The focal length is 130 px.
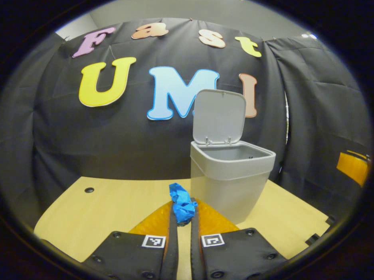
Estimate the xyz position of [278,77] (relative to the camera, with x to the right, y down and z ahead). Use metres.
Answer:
(0.789, -0.624, 0.759)

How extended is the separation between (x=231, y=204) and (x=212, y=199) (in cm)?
6.3

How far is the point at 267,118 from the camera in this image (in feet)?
2.565

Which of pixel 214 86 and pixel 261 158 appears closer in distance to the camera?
pixel 261 158

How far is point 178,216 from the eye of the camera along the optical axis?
91 mm

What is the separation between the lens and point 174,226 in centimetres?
7.5

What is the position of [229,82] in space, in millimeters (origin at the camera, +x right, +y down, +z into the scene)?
(258, -394, 669)

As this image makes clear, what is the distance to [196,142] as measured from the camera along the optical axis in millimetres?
448

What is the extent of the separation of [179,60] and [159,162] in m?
0.650

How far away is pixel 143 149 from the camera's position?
63.7cm

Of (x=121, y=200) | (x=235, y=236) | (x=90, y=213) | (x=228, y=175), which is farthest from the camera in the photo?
(x=121, y=200)

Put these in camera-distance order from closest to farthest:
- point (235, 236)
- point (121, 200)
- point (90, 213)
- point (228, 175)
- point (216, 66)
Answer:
point (235, 236) < point (228, 175) < point (90, 213) < point (121, 200) < point (216, 66)

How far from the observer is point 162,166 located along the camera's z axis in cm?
68.4

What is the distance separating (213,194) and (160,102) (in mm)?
520

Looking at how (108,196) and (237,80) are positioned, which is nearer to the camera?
(108,196)

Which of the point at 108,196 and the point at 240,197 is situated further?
the point at 108,196

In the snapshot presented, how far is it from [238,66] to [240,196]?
83.1 centimetres

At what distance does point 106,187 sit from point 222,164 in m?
0.615

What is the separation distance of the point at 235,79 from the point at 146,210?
3.015 feet

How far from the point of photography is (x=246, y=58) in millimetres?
653

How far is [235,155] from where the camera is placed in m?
0.481

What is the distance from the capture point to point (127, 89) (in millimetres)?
550

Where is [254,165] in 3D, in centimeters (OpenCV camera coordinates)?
(16.0, 6.5, 26.6)
